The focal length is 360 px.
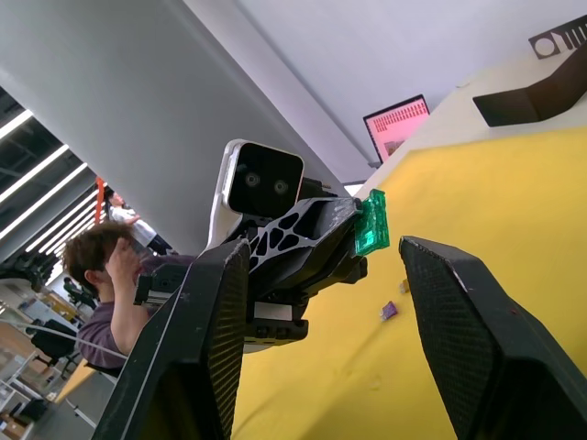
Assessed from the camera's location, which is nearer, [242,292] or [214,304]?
[214,304]

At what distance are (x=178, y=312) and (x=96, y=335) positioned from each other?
1.032 m

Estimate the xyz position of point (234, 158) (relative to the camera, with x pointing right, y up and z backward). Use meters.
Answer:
(-0.030, 0.032, -0.194)

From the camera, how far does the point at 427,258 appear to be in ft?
0.280

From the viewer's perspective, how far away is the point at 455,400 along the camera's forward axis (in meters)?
0.073

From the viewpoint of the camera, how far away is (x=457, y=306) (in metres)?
0.071

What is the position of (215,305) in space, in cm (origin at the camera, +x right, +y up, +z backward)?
(-1.4, -1.6, -6.6)

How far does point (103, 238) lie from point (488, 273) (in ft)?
3.623

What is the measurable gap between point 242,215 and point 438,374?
0.130m

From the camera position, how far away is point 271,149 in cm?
19.4

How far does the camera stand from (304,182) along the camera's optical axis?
217 millimetres

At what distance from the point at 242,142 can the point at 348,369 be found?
0.780 feet

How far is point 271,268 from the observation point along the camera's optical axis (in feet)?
0.458

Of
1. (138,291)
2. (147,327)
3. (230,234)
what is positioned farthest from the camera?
(230,234)

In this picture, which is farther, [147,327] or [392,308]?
[392,308]

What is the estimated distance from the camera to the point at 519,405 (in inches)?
2.47

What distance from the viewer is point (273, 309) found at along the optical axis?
5.92 inches

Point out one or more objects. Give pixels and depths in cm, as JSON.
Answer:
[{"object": "green fuse", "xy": [371, 224], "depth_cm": 10.3}]
